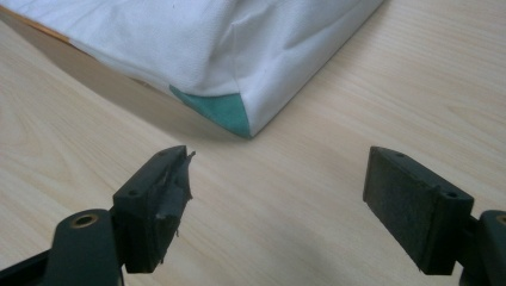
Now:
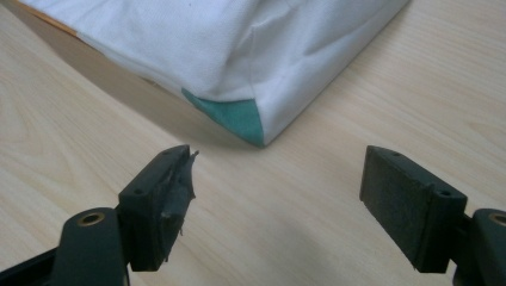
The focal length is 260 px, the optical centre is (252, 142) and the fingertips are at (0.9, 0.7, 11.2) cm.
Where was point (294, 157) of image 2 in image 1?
[282, 148]
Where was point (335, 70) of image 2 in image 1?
[318, 63]
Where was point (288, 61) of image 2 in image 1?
[270, 56]
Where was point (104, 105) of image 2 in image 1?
[98, 107]
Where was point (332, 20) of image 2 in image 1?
[309, 15]
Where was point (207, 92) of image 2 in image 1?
[193, 87]
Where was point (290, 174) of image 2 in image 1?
[278, 163]
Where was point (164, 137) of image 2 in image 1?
[157, 134]
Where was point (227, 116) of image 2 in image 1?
[214, 110]
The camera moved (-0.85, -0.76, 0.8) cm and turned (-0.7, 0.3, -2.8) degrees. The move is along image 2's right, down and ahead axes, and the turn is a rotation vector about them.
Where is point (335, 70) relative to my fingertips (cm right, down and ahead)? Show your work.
In image 1: (318, 63)
Lens distortion: small
Corrected for the turn = (318, 63) rotated by (0.7, -0.3, 2.8) degrees = (321, 63)
Disparity in x = 321 − 335 = -14 px
Pixels from centre = 321 − 252 = 69 px
Depth = (focal length × move right − pixels from centre × move ahead) / disparity = (260 × (-0.85) − 69 × 0.8) / (-14) = (-221 − 55.2) / (-14) = -276.2 / (-14) = 19.7 cm
Right of the camera = (x − centre x) × depth / focal length = (335 − 252) × 19.7 / 260 = 6.3 cm
Down from the camera = (y − centre y) × depth / focal length = (70 − 142) × 19.7 / 260 = -5.5 cm
From the fingertips = (right, down, depth) − fingertips = (6.3, -5.5, 19.7) − (0.9, 0.7, 11.2) = (5.4, -6.2, 8.5) cm
If I closed now, would that point be between the fingertips? no
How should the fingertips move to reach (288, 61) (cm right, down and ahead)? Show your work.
In image 1: (270, 56)
Lens distortion: small
Corrected for the turn = (270, 56) rotated by (0.7, -0.3, 2.8) degrees = (273, 53)
Disparity in x = 273 − 288 = -15 px
Pixels from centre = 273 − 252 = 21 px
Depth = (focal length × move right − pixels from centre × move ahead) / disparity = (260 × (-0.85) − 21 × 0.8) / (-15) = (-221 − 16.8) / (-15) = -237.8 / (-15) = 15.9 cm
Right of the camera = (x − centre x) × depth / focal length = (288 − 252) × 15.9 / 260 = 2.2 cm
Down from the camera = (y − centre y) × depth / focal length = (61 − 142) × 15.9 / 260 = -5.0 cm
From the fingertips = (right, down, depth) − fingertips = (2.2, -5.0, 15.9) − (0.9, 0.7, 11.2) = (1.3, -5.7, 4.7) cm
If I closed now, would that point be between the fingertips? no
